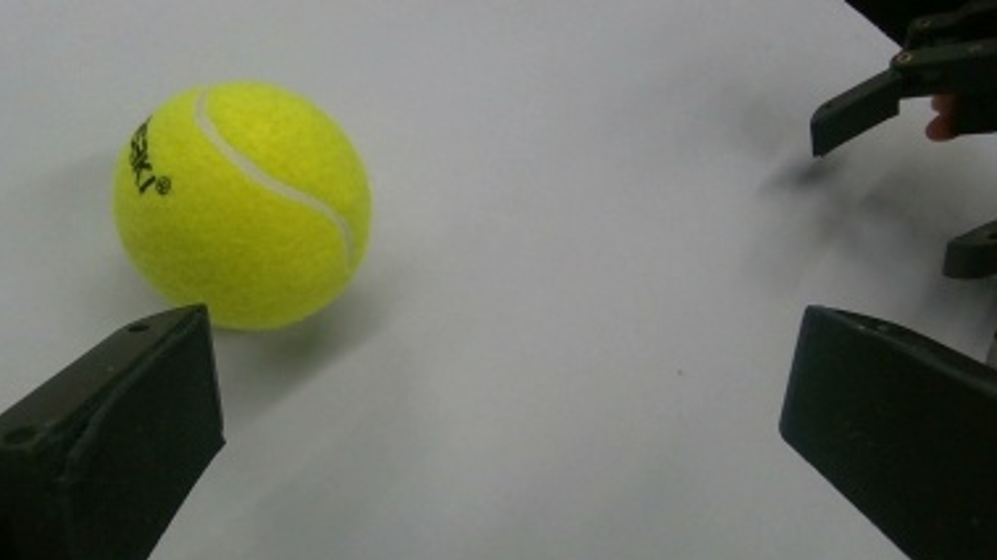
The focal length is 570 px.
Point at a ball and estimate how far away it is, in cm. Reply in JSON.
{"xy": [243, 203], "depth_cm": 12.7}
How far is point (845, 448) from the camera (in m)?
0.083
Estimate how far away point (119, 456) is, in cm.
6.7
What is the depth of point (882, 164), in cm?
32.4
